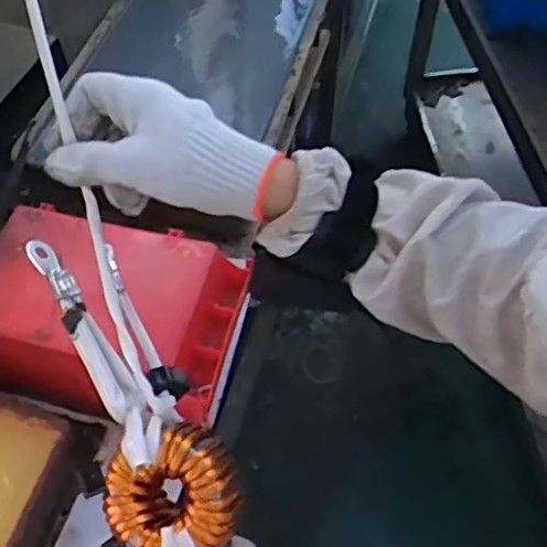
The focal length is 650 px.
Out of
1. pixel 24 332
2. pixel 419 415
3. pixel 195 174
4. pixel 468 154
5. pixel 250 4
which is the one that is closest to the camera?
pixel 195 174

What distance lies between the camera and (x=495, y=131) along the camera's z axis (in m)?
1.86

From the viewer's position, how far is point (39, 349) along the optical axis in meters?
0.54

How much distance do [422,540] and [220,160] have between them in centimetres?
129.4

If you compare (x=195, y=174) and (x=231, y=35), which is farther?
(x=231, y=35)

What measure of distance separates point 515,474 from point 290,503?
481 millimetres

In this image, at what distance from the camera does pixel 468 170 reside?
66.98 inches

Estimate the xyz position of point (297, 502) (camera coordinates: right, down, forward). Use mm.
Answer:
(50, 513, 1525)

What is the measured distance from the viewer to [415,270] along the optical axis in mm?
390

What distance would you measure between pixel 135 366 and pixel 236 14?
2.442 feet

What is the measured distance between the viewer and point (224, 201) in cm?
37.1

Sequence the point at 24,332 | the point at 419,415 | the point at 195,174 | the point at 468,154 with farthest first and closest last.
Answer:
the point at 468,154, the point at 419,415, the point at 24,332, the point at 195,174

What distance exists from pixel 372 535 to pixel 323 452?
19.4cm

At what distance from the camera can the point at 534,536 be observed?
4.455 feet

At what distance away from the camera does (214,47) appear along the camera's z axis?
1.02 m

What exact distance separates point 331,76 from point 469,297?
1279 mm

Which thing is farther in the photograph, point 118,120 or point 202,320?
point 202,320

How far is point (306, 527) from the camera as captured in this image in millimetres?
1516

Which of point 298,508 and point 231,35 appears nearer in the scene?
point 231,35

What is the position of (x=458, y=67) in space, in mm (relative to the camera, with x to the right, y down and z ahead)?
(495, -555, 1755)

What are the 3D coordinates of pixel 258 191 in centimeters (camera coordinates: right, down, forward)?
(-0.9, -4.8, 37.2)

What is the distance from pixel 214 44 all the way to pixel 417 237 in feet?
2.47

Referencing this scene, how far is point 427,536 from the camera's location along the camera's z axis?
144.6 centimetres
